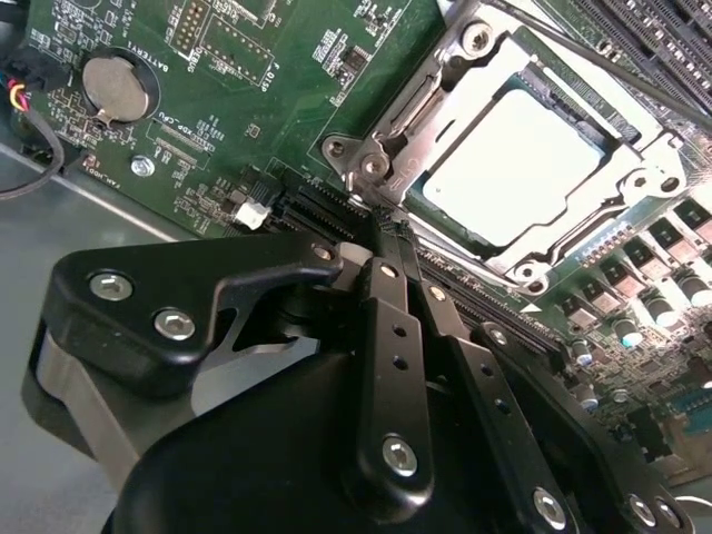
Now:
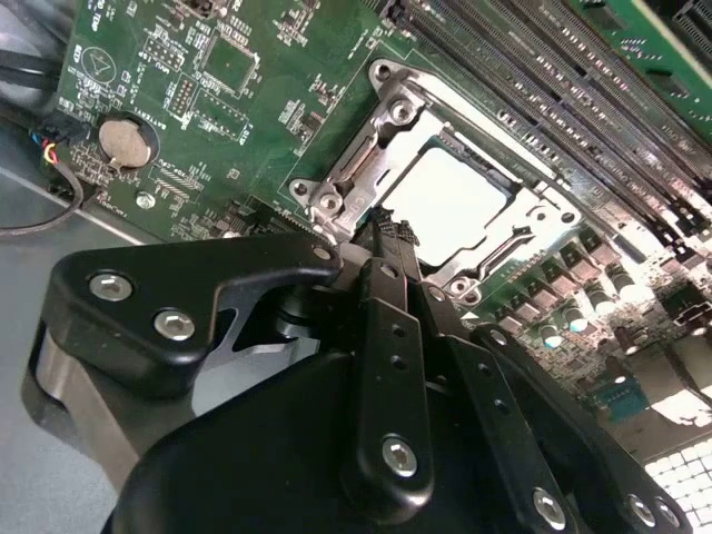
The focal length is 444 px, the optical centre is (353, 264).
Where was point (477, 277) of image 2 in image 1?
[549, 260]
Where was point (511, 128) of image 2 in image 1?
[613, 64]
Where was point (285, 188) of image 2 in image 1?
[316, 149]
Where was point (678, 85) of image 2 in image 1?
out of view
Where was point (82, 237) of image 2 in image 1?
[66, 212]
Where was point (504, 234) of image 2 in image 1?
[589, 205]
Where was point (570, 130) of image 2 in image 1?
[690, 66]
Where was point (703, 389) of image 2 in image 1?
out of view
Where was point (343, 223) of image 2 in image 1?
[389, 191]
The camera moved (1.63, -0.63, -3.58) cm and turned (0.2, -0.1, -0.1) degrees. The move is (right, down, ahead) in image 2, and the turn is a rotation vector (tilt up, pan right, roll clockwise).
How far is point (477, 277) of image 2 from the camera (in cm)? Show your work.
In image 1: (549, 260)
Lens distortion: small
Corrected for the turn = (549, 260) rotated by (-0.2, 0.1, 0.1) degrees = (550, 262)
Parallax in x = 550 - 477 = 73 px
Pixels from centre = 550 - 353 = 197 px
Depth = (focal length * move right - pixels from centre * move ahead) / parallax = (444 * 1.63 - 197 * (-3.58)) / 73 = (723.72 - (-705.26)) / 73 = 1428.98 / 73 = 19.6 cm
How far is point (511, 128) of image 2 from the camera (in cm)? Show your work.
In image 1: (613, 64)
Lens distortion: small
Corrected for the turn = (613, 64) rotated by (-0.2, 0.1, 0.1) degrees = (614, 66)
Parallax in x = 614 - 511 = 103 px
Pixels from centre = 614 - 353 = 261 px
Depth = (focal length * move right - pixels from centre * move ahead) / parallax = (444 * 1.63 - 261 * (-3.58)) / 103 = (723.72 - (-934.38)) / 103 = 1658.1 / 103 = 16.1 cm
